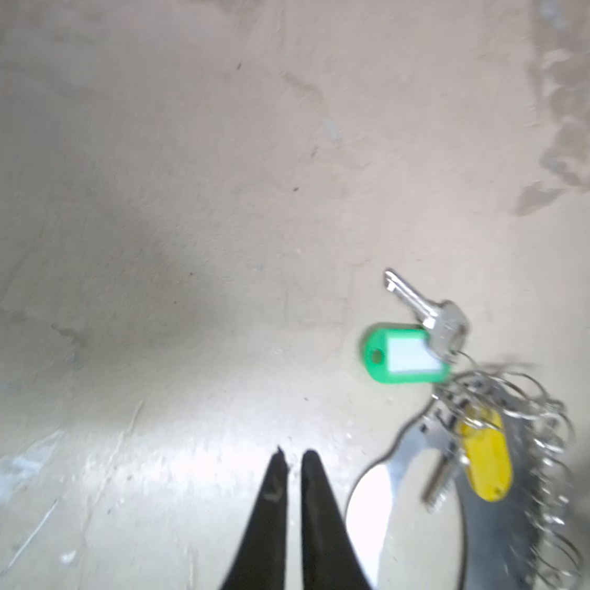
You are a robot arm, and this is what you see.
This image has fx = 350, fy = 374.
Q1. Let's figure out how wide the green-tagged key is.
A1. 24 millimeters

Q2. dist the yellow tag at (490,468) to the green-tagged key at (399,359)?
A2. 81 millimeters

Q3. Tell me how far into the scene the yellow tag sits, measured from the camera.
A3. 181 millimeters

